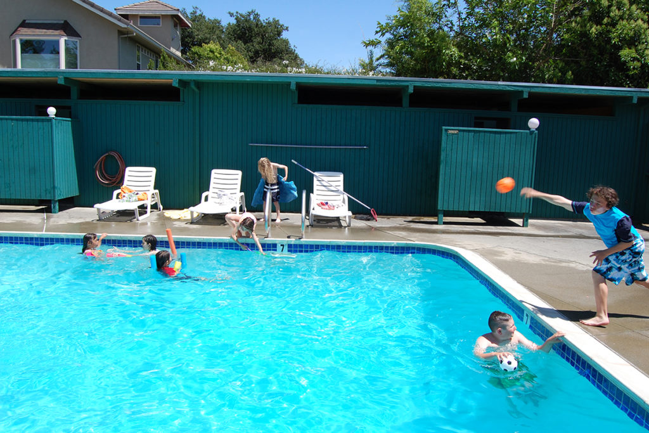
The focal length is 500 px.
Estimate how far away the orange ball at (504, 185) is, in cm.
543.8
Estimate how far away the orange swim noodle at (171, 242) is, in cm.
631.6
